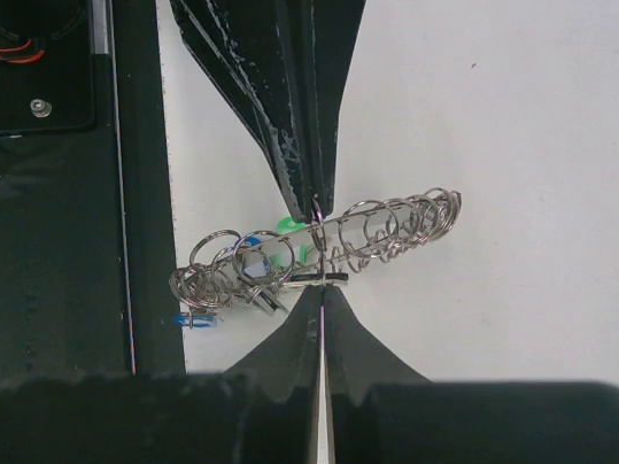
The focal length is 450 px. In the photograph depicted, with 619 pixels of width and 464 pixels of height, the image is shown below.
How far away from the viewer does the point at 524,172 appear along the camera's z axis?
382mm

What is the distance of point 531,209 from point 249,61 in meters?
0.332

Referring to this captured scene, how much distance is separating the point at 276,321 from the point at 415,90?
0.754 feet

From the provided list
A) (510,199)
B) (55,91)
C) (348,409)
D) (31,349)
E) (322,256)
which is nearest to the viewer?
(348,409)

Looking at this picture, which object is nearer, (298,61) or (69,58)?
(298,61)

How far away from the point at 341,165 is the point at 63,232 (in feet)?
0.690

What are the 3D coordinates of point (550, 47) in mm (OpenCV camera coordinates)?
(229, -175, 418)

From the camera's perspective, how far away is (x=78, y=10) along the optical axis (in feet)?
1.155

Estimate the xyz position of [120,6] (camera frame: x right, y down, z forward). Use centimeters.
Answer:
(-15.6, -18.6, 37.7)

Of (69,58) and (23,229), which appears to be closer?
(23,229)

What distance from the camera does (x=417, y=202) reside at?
7.28 inches

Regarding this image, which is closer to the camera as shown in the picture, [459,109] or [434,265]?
[434,265]

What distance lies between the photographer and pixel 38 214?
0.320 m

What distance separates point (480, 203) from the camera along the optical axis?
37.0cm

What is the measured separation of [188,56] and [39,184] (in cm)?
15.1

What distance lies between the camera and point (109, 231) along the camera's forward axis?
324 mm

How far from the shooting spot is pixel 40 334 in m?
0.301

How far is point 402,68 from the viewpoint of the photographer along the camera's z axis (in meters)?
0.393

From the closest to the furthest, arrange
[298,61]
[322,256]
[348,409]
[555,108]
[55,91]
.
[348,409] < [298,61] < [322,256] < [55,91] < [555,108]

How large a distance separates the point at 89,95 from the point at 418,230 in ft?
0.925

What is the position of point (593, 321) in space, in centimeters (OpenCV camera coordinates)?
(23.5, 7.4, 35.7)

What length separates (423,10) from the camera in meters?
0.411

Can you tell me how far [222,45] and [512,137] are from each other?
0.328m
